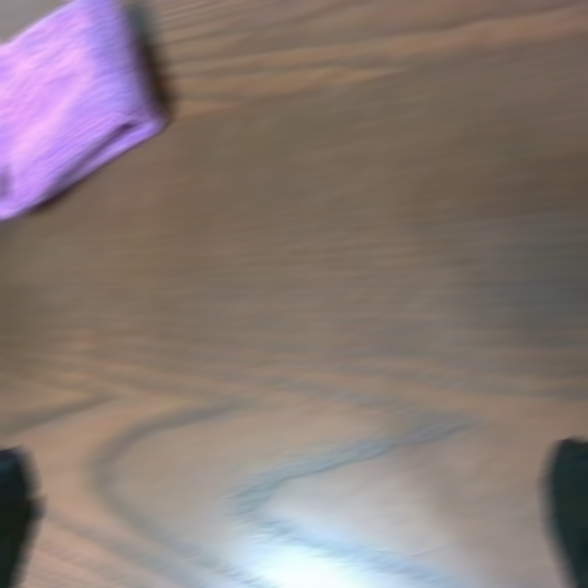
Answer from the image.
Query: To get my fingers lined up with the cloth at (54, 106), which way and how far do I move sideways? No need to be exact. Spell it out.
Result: Left fifteen centimetres.
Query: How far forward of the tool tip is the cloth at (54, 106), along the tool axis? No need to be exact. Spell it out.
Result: Twenty-nine centimetres.
